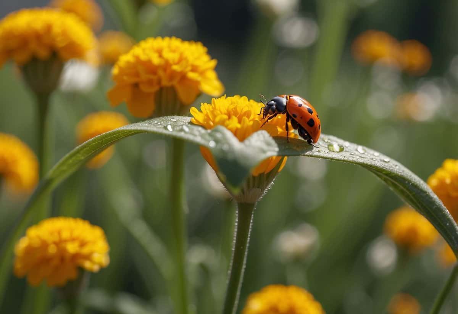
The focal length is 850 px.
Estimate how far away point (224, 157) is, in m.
0.068
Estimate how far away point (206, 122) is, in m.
0.079
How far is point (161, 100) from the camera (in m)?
0.098
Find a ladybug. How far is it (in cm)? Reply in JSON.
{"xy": [294, 115], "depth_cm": 8.7}
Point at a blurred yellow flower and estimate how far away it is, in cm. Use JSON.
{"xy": [162, 74], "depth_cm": 9.5}
